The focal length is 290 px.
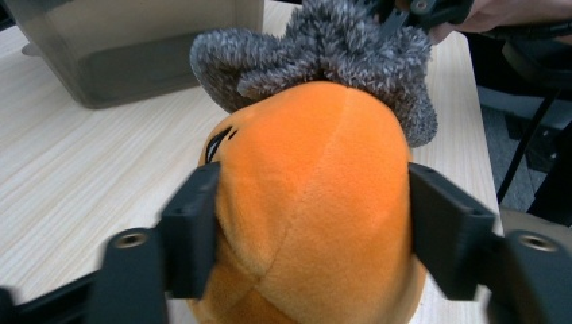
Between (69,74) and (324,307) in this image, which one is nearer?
(324,307)

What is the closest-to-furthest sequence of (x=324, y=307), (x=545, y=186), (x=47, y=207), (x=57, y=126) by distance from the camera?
(x=324, y=307)
(x=47, y=207)
(x=57, y=126)
(x=545, y=186)

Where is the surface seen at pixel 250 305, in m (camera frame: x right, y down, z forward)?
(-0.009, 0.037, 0.076)

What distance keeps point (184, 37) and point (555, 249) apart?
0.961ft

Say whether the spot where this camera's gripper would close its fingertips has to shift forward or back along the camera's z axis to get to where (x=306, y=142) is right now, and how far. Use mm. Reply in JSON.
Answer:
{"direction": "back", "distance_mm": 30}

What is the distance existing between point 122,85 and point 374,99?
0.255 m

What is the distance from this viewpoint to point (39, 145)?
0.834ft

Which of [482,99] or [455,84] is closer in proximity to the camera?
[455,84]

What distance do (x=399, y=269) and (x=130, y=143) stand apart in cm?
25.0

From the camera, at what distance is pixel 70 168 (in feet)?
0.784

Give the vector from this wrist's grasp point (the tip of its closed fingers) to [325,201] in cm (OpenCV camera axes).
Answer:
(0.1, 0.3, -3.7)

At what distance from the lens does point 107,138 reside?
26.2 cm

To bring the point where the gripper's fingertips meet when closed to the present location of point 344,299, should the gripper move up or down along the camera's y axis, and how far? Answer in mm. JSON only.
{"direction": "down", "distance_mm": 27}

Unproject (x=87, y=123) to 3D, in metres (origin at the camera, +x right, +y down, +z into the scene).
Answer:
(-0.188, -0.037, 0.275)

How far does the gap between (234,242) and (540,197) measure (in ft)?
1.741

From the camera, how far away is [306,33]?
4.92 inches

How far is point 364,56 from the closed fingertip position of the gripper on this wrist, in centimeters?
5.7

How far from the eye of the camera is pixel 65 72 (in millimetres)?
253

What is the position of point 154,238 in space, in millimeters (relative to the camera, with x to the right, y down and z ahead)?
(-29, 17, 64)

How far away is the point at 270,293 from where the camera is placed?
0.072 m

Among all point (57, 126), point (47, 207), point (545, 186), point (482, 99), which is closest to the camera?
point (47, 207)

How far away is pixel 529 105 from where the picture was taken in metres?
1.256

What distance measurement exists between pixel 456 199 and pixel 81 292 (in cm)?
8.9

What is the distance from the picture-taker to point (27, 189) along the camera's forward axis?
0.224 meters

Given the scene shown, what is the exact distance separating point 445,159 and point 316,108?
8.38 inches

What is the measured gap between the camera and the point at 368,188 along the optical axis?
8.0 centimetres

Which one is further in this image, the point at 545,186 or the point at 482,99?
the point at 482,99
